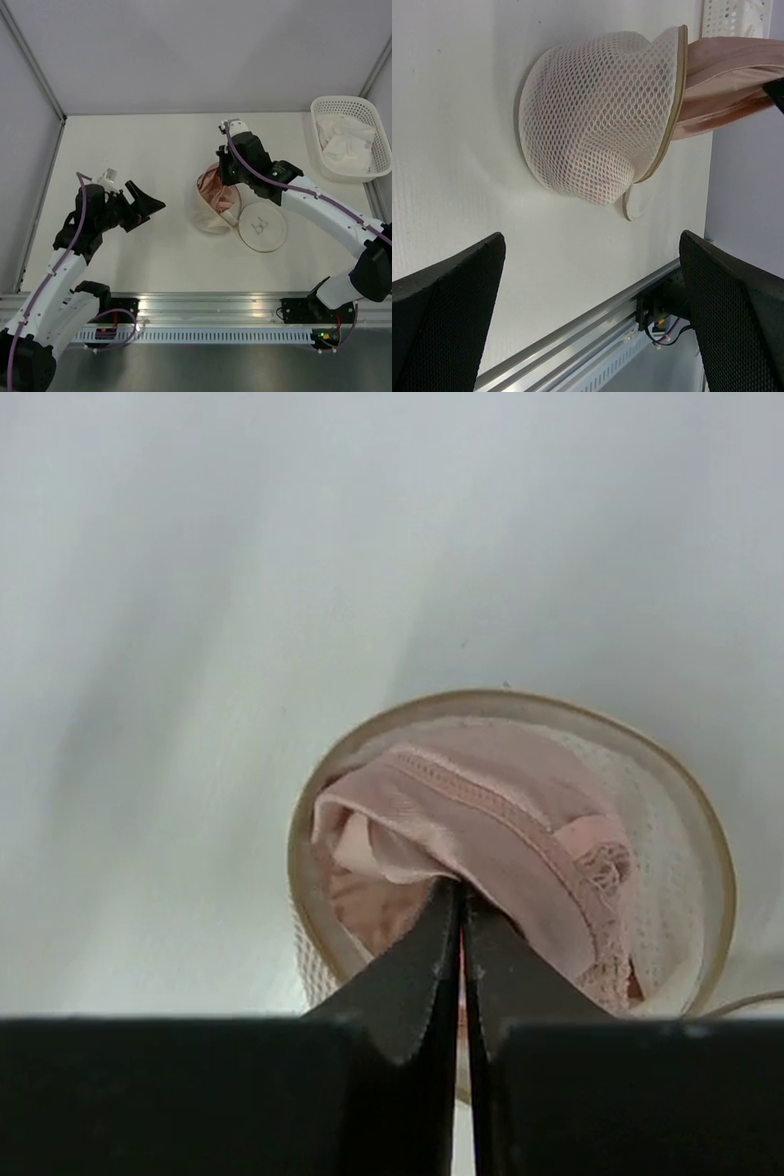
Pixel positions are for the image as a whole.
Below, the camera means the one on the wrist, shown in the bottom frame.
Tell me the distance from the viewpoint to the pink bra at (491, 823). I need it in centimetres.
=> Around 13.8 cm
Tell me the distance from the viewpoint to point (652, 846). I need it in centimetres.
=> Around 32.0 cm
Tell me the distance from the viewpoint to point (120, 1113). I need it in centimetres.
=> Around 3.3 cm
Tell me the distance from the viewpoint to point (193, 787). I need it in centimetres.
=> Around 39.8 cm
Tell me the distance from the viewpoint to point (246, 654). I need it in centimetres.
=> Around 39.4 cm
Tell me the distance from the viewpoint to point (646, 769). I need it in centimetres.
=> Around 32.7 cm
